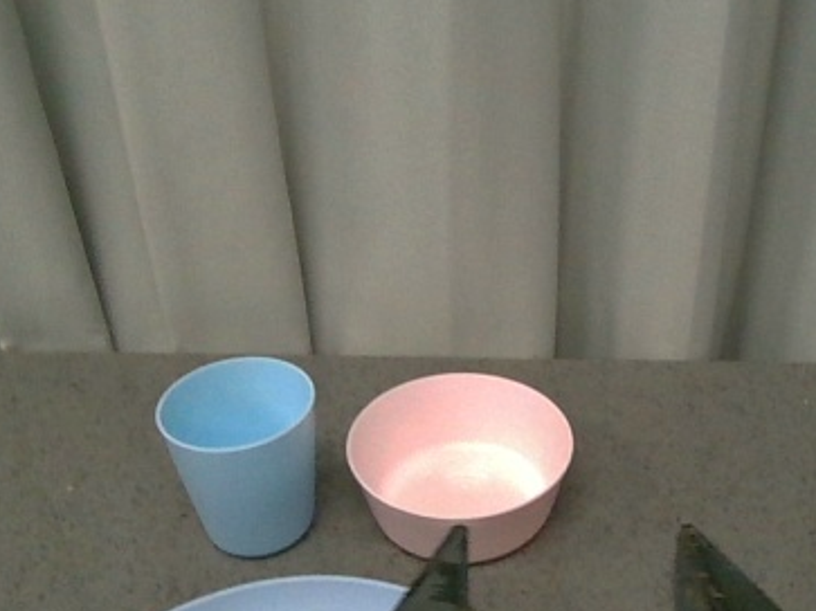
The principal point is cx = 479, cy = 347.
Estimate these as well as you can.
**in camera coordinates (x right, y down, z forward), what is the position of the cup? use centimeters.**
-12.9, 3.9, 47.4

